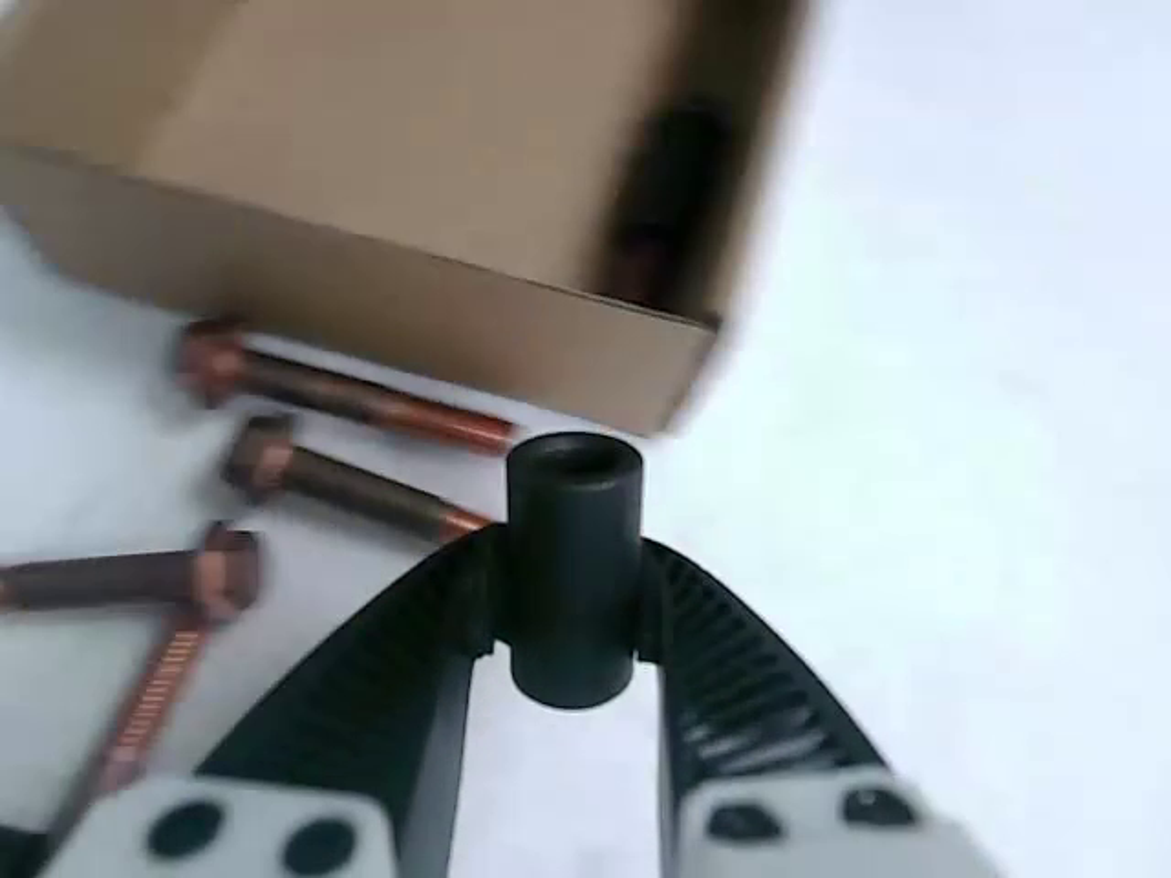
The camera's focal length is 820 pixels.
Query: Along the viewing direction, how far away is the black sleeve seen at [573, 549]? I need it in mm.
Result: 113
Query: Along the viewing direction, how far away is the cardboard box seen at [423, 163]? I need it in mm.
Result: 207
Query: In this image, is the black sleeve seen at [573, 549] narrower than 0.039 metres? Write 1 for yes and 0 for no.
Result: 1
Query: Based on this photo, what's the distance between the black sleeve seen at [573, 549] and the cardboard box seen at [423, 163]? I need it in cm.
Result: 13.1
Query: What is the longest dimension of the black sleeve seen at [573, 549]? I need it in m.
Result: 0.041
